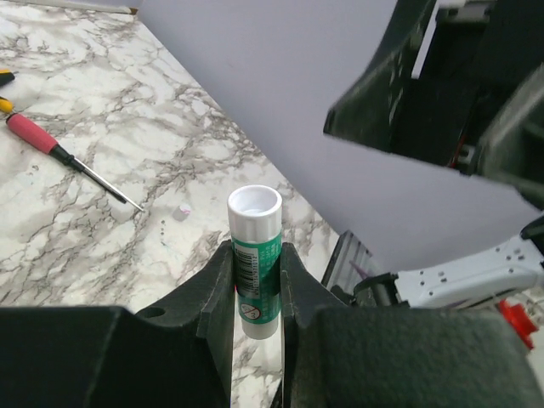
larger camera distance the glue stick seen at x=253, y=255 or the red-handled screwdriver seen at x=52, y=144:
The red-handled screwdriver
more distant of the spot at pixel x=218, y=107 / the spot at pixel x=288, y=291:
The spot at pixel x=218, y=107
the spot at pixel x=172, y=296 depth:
3.3 in
